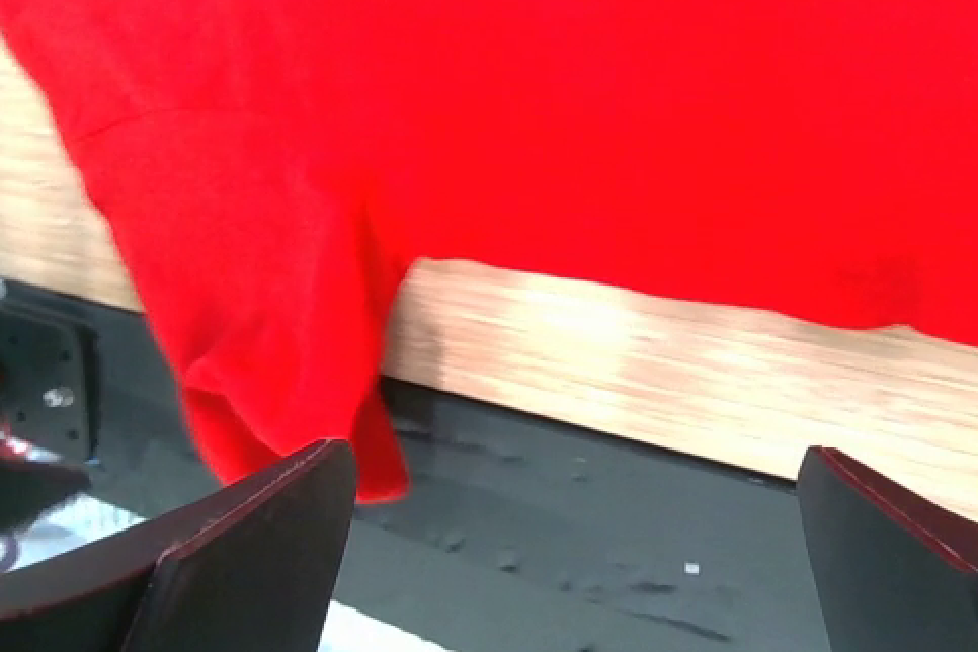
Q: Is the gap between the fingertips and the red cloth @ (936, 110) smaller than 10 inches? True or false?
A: true
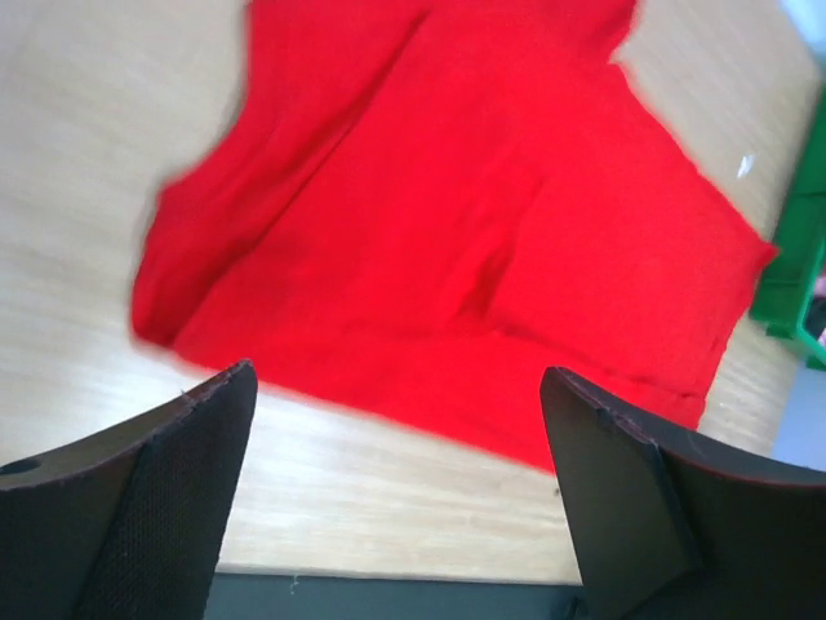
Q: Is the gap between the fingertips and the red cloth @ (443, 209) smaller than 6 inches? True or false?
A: false
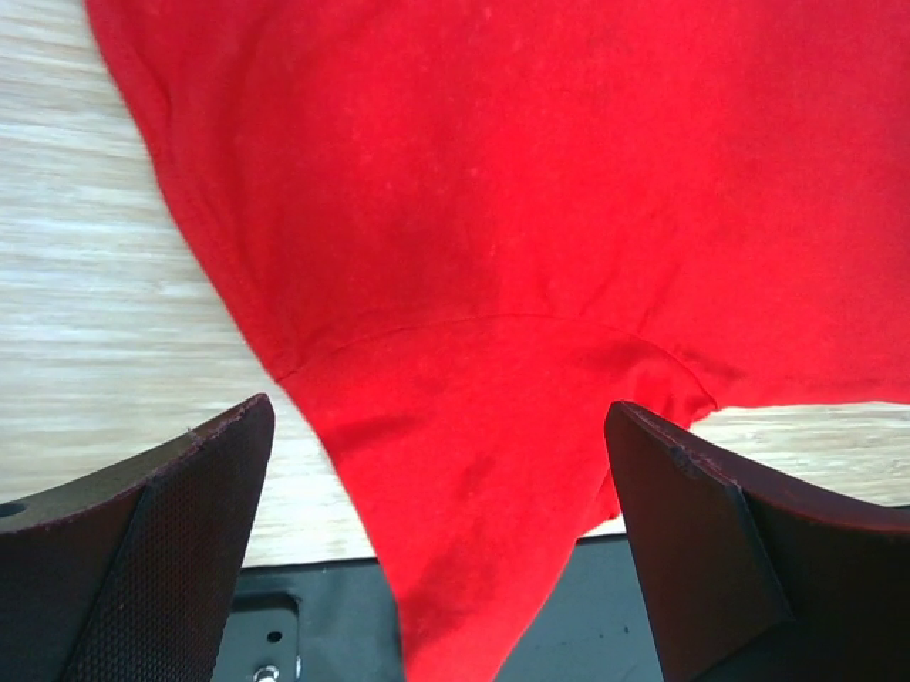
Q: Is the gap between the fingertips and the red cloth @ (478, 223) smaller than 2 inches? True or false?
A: false
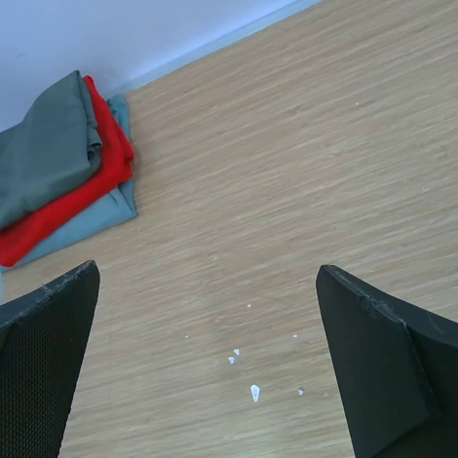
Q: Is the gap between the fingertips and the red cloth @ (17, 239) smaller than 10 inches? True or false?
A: false
